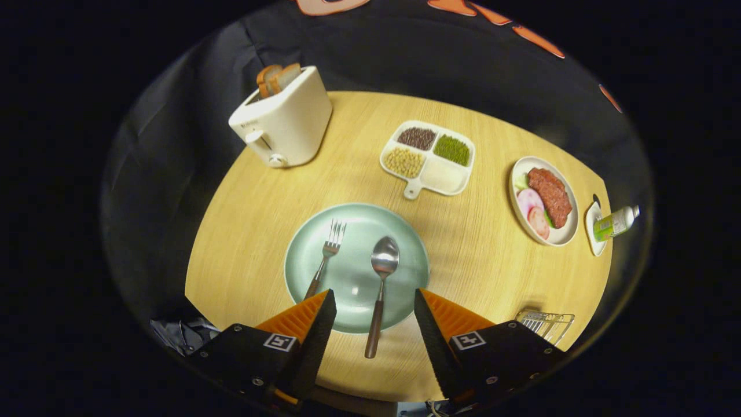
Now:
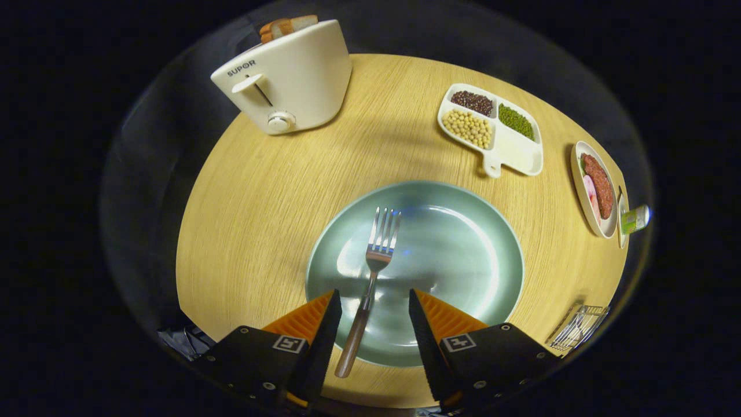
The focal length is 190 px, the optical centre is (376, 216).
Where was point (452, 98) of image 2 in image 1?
[399, 136]
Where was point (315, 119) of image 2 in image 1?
[301, 158]
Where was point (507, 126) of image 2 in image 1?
[439, 156]
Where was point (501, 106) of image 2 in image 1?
[442, 137]
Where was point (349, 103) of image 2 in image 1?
[326, 144]
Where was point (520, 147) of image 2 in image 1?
[447, 172]
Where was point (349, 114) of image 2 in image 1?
[325, 153]
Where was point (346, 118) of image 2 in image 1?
[322, 156]
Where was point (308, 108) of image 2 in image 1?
[295, 151]
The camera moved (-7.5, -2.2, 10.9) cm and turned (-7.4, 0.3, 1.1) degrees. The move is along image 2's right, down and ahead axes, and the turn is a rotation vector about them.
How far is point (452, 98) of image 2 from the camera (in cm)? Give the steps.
Same point in image 1: (399, 136)
Lens distortion: too large to triangulate
Depth by eye ≈ 22.1 cm
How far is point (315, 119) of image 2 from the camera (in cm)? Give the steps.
Same point in image 1: (301, 158)
Lens distortion: too large to triangulate
Depth by eye ≈ 20.8 cm
